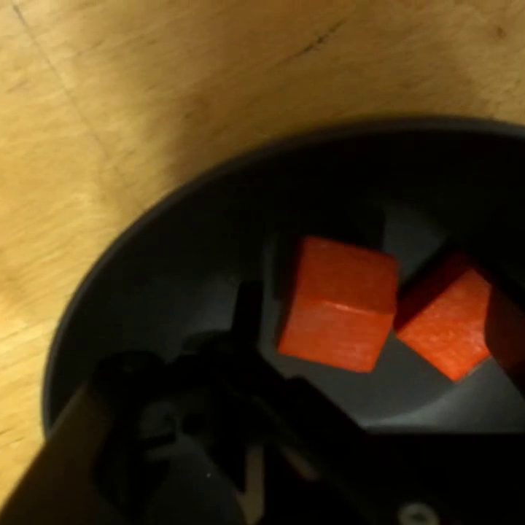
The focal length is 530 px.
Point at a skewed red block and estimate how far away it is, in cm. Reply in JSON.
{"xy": [342, 308], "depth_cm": 14.9}
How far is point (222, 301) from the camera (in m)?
0.18
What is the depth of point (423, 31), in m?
0.15
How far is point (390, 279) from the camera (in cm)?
15.4
